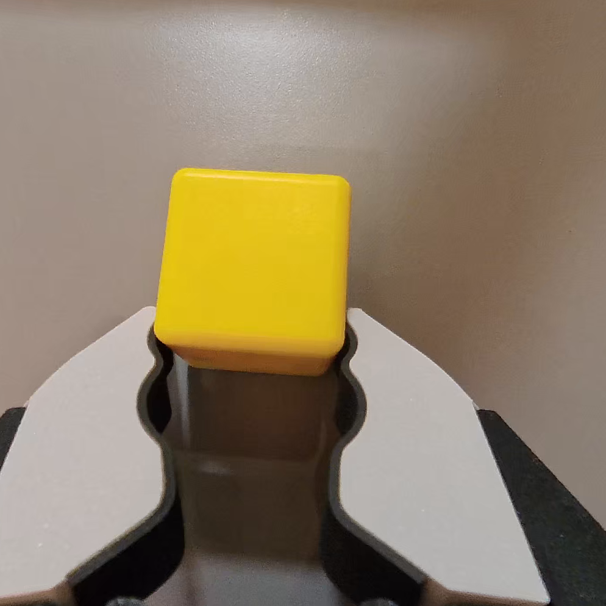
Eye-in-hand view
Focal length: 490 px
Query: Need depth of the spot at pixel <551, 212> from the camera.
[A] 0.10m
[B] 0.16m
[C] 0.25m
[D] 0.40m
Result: B
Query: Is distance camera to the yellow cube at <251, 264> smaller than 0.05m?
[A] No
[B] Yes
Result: A
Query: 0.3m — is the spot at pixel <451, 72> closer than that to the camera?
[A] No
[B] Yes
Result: B
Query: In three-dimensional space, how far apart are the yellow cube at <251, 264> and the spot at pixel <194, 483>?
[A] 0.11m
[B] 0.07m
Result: B
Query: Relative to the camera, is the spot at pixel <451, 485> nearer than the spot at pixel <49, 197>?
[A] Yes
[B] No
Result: A
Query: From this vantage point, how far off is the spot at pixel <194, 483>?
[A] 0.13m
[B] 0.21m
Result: A
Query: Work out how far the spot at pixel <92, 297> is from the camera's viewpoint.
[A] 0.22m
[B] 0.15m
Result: B
